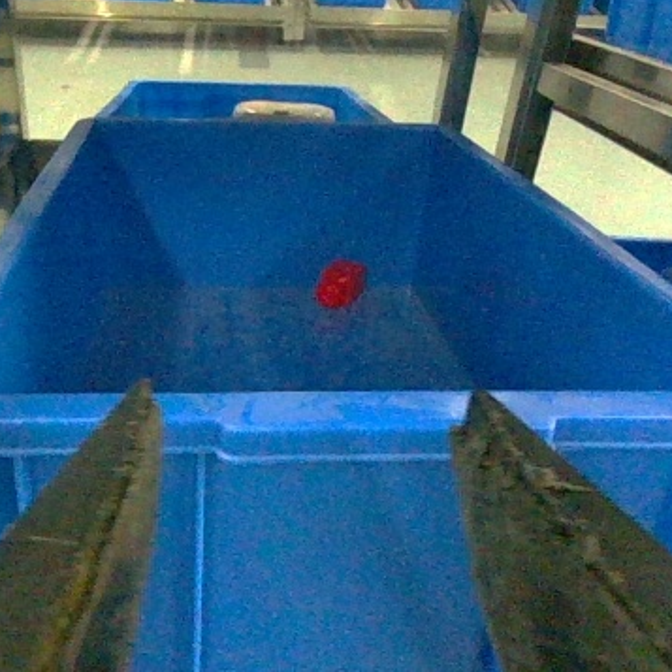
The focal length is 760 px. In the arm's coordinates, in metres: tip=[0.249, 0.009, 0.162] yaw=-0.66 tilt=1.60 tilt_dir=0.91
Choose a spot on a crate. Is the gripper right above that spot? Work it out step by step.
Crate: pixel (337, 418)
Where the gripper would land: below the image
Offset right in the image: about 0.029 m
Offset up in the image: about 0.127 m
Image right, in the arm's axes = (cos(yaw), sin(yaw)) = (cos(-0.66), sin(-0.66)) = (0.790, -0.613)
Image up, in the arm's axes = (-sin(yaw), cos(yaw)) = (0.613, 0.790)
Move = offset right * image right + offset up * image up = 0.029 * (0.790, -0.613) + 0.127 * (0.613, 0.790) = (0.101, 0.083) m
Goal = tip + move = (0.249, 0.009) + (0.101, 0.083) = (0.350, 0.092) m
Distance to move = sqrt(0.101^2 + 0.083^2) = 0.131 m
Lined up (within 0.02 m)? 0.131 >= 0.02, so no
